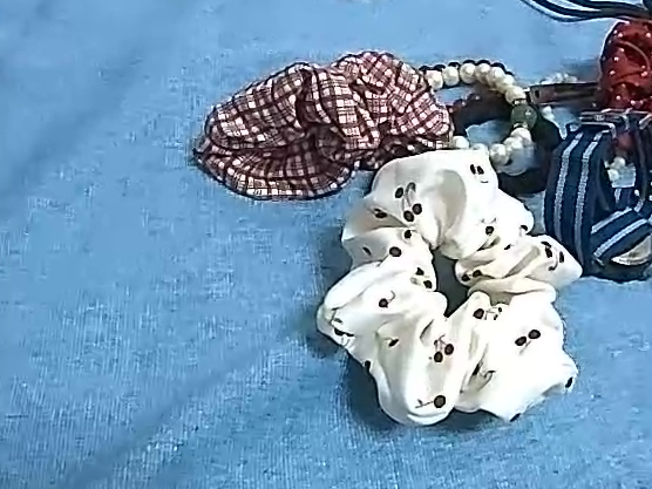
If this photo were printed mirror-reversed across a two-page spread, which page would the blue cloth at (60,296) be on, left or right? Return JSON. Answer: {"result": "right"}
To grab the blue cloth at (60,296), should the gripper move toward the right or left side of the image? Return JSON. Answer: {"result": "left"}
